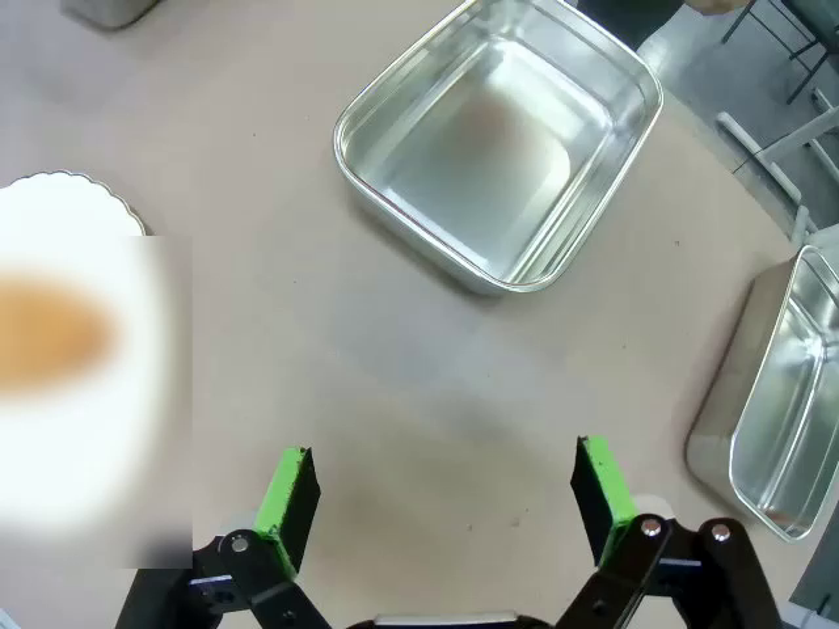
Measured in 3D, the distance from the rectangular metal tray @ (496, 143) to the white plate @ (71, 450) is 31.3 centimetres.
